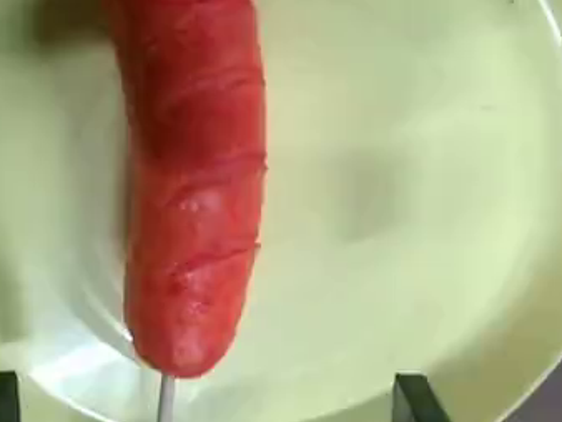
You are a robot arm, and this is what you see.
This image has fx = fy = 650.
Question: I want to know how far the yellow plate @ (408, 137) is from the camera. Use mm. A rough figure will do.
Answer: 162 mm from the camera.

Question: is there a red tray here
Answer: No

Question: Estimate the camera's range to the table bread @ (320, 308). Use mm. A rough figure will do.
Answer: I don't see any table bread in this image.

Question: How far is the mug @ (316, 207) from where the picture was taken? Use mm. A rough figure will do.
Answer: I don't see a mug.

